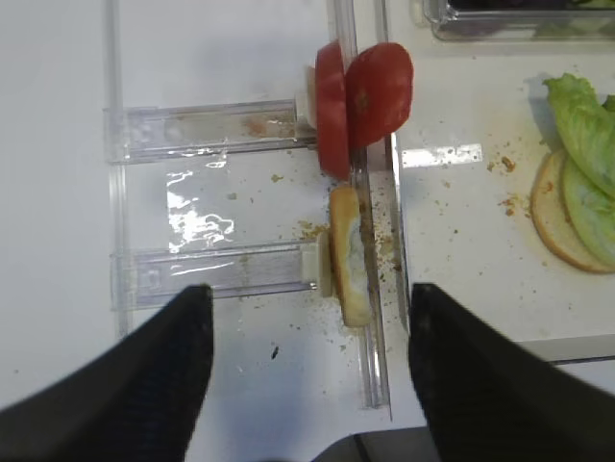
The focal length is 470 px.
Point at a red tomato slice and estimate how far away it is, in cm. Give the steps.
Position in the image: (379, 76)
Edges: (378, 43), (382, 138)
Span in the image = sqrt((382 - 378)^2 + (138 - 43)^2) = 95 px
Actual span: about 6.0 cm
Distance from the camera = focal length * actual span / span in the image = 470 * 6.0 / 95 = 29.7 cm
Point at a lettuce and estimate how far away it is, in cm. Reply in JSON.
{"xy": [586, 125], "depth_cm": 30.2}
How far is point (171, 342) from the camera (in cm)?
9.0
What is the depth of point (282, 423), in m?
0.324
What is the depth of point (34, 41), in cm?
34.6
